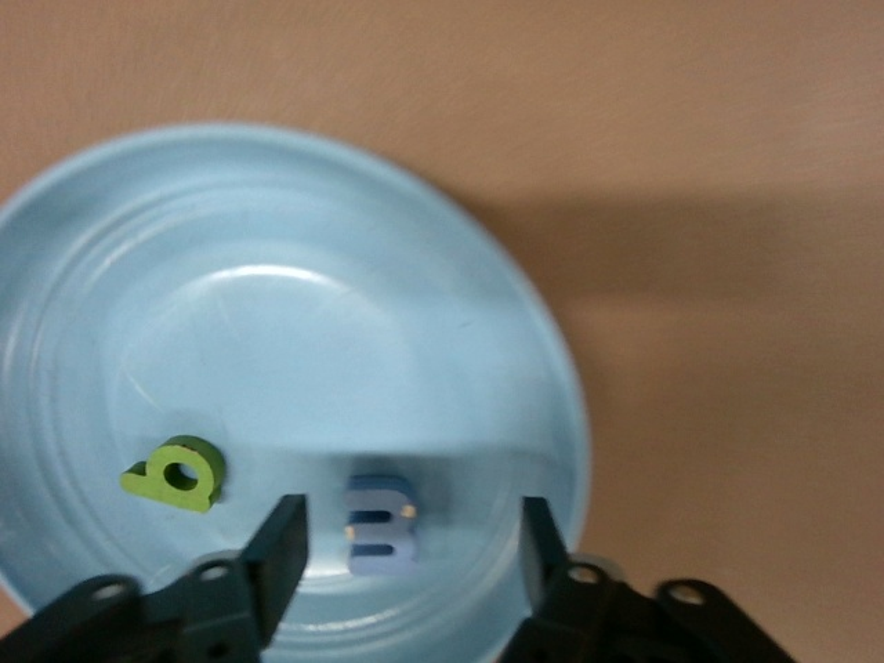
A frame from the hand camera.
> Splitting the image with a vertical line between the green letter at pixel (174, 473) and the blue letter at pixel (380, 522), is the green letter at pixel (174, 473) in the right or left part?
A) left B) right
A
> If this photo were rotated 90 degrees clockwise, would the blue letter at pixel (380, 522) be below or above the green letter at pixel (174, 473)?
A) above B) below
B
